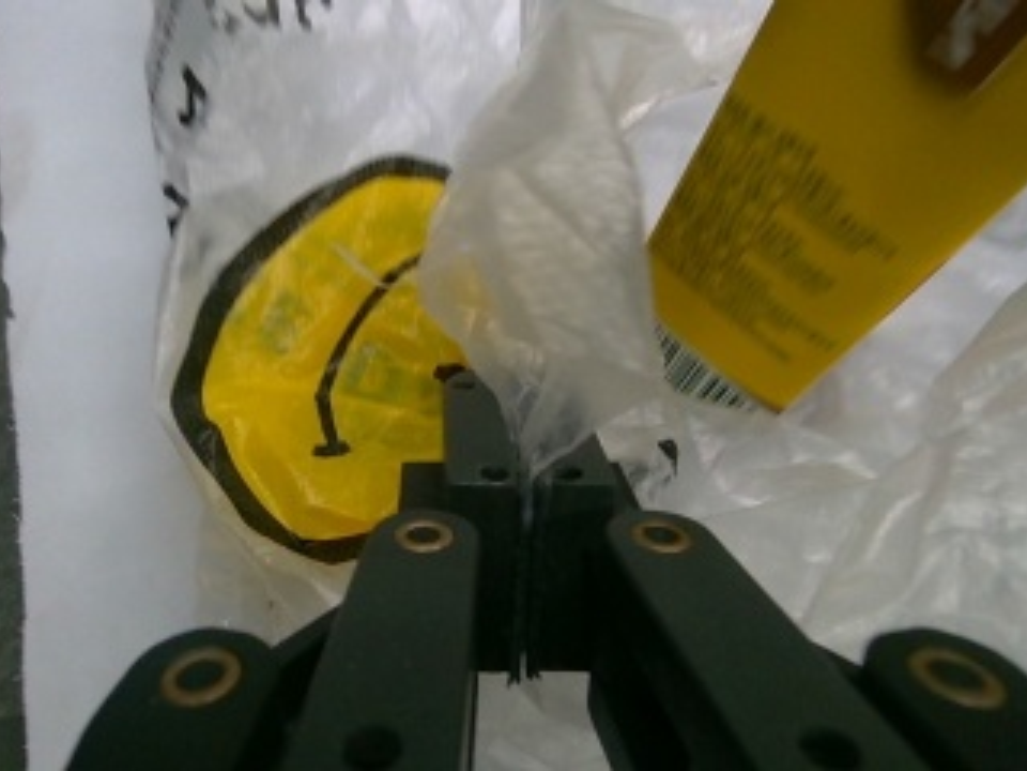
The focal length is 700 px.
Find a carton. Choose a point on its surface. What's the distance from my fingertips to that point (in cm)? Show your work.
Where the fingertips would meet: at (494, 425), depth ≈ 11.2 cm
Carton: at (858, 178), depth ≈ 9.8 cm
Ahead = object depth − fingertip depth = 9.8 − 11.2 = -1.4 cm
Right of the fingertips ≈ 5.1 cm
Down from the fingertips ≈ -3.6 cm
Total distance = √(ahead² + right² + down²) = √((-1.4)² + 5.1² + (-3.6)²) = 6.4 cm
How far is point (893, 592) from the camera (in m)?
0.134
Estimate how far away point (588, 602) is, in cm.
7.9
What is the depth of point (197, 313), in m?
0.134
